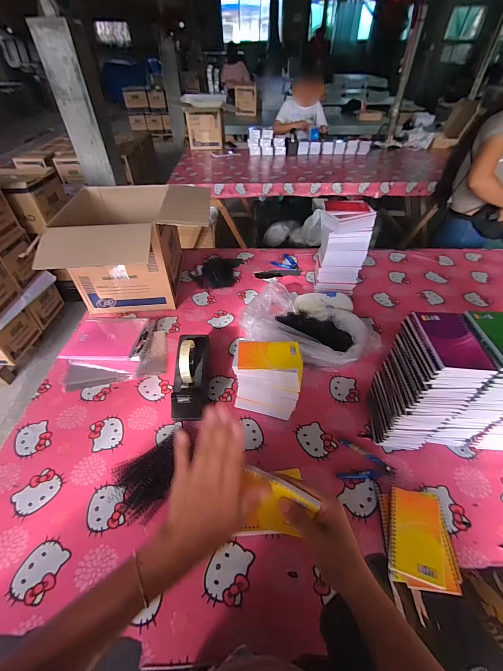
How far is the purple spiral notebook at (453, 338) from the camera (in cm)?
47.7
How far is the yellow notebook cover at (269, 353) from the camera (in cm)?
60.2
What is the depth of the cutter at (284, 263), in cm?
115.9
